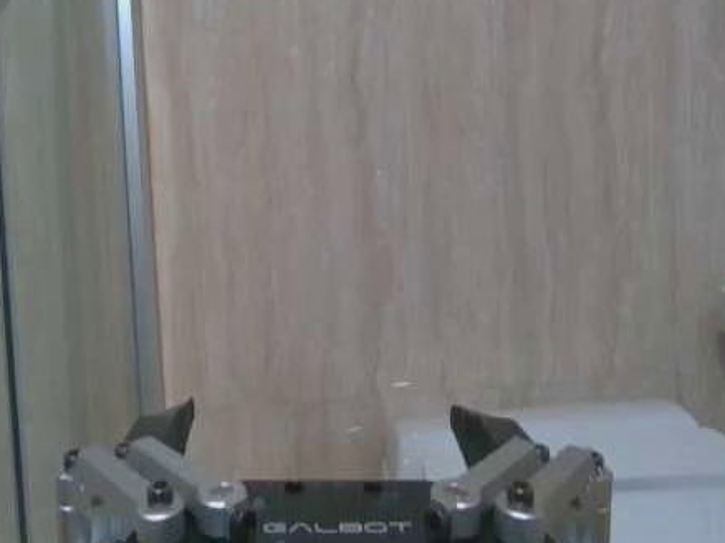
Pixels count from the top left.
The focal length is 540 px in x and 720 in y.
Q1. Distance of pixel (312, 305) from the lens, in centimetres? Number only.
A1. 89

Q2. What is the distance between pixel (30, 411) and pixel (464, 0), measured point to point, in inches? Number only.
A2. 30

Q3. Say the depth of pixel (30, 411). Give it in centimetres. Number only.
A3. 50

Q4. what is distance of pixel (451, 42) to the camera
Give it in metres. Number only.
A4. 0.88

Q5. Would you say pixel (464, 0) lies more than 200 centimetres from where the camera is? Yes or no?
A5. No.

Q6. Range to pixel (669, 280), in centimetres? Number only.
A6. 96

